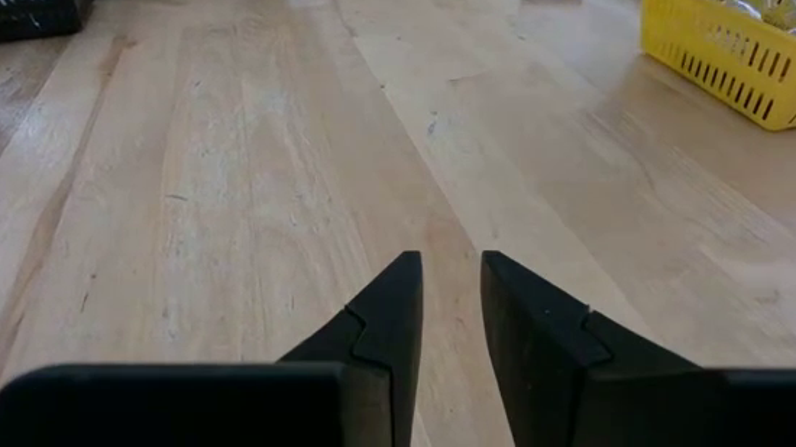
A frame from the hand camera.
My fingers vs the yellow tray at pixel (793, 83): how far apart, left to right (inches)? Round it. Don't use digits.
Right by eight inches
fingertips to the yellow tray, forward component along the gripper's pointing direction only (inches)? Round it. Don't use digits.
Six inches
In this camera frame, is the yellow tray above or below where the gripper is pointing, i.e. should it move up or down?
Up
